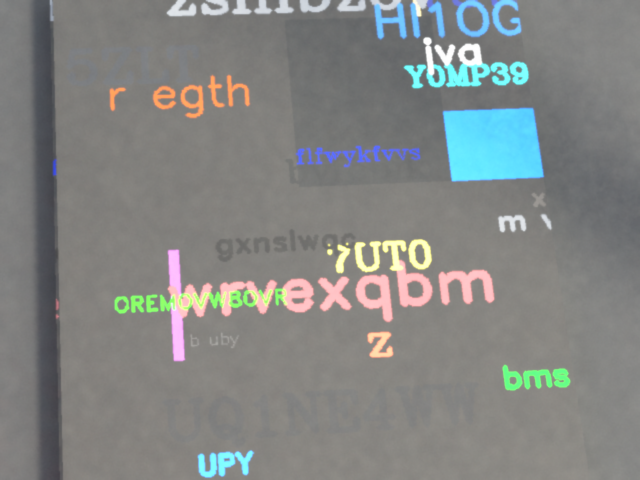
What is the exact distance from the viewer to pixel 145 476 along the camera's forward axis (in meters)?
0.443

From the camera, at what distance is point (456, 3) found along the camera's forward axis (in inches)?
20.23

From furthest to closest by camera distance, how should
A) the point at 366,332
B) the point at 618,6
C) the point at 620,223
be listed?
the point at 618,6, the point at 620,223, the point at 366,332

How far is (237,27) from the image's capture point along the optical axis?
50.3 cm

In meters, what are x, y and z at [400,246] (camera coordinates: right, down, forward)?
(0.026, 0.002, 0.478)

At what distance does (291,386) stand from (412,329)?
43mm

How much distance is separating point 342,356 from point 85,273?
0.276 feet

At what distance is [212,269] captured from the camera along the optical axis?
1.539 feet

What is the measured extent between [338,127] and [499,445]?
0.383ft

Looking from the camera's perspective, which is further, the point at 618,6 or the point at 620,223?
the point at 618,6

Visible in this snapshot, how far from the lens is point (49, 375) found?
46.1 centimetres

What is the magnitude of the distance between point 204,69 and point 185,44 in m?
0.011

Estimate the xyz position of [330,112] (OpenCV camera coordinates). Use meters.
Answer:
(0.003, -0.042, 0.494)

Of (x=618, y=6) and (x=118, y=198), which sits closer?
(x=118, y=198)

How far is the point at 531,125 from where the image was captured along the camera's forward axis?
19.63 inches

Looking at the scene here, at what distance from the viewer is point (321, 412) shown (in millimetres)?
455

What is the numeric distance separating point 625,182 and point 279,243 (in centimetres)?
12.1

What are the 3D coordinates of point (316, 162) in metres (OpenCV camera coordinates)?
(-0.001, -0.025, 0.486)

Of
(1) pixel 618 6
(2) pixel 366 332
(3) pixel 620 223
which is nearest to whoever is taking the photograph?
(2) pixel 366 332

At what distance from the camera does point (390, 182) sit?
48.6 cm

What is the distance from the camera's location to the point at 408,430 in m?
0.455

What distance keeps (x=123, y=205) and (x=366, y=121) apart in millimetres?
85
